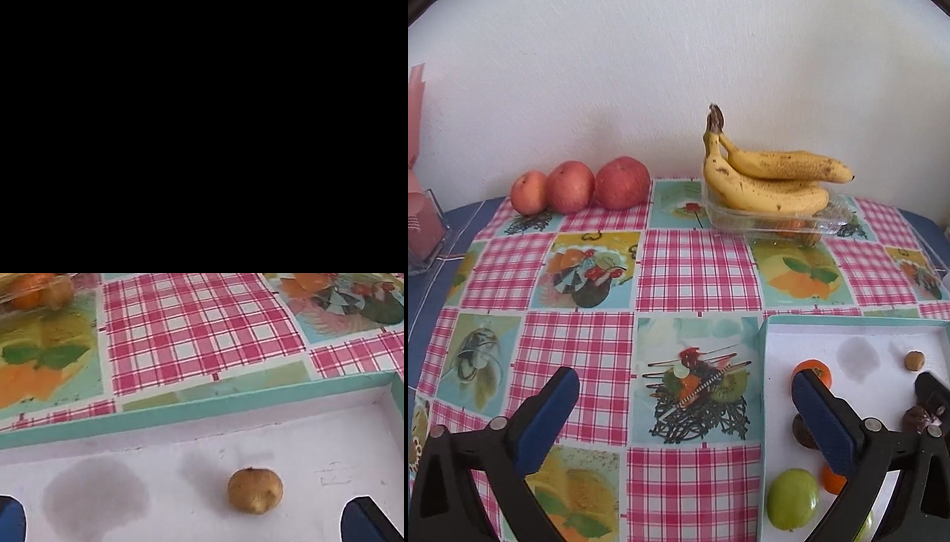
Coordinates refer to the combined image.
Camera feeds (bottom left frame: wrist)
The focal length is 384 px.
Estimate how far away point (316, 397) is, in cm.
19.1
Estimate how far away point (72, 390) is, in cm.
22.7
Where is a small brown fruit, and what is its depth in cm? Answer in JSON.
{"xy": [255, 490], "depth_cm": 16.6}
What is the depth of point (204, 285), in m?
0.278
